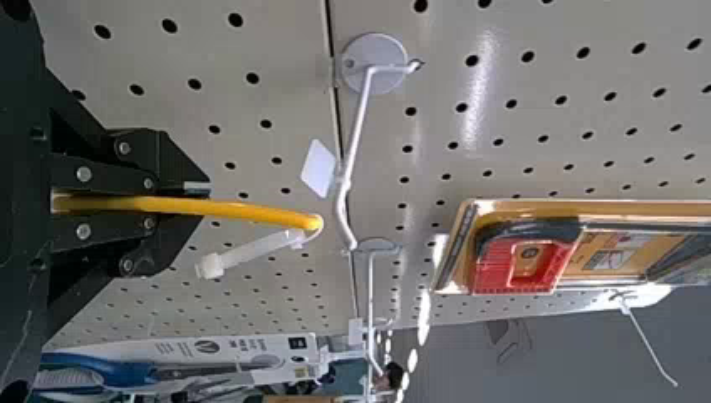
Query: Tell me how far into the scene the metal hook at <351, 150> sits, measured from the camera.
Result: 14.6 centimeters
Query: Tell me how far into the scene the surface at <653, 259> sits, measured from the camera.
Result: 31.4 centimeters
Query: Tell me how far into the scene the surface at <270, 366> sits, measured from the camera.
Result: 27.3 centimeters
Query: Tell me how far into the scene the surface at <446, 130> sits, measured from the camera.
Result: 22.1 centimeters
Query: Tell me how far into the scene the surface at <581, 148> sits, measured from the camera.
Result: 24.3 centimeters
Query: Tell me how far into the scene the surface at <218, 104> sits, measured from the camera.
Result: 19.3 centimeters
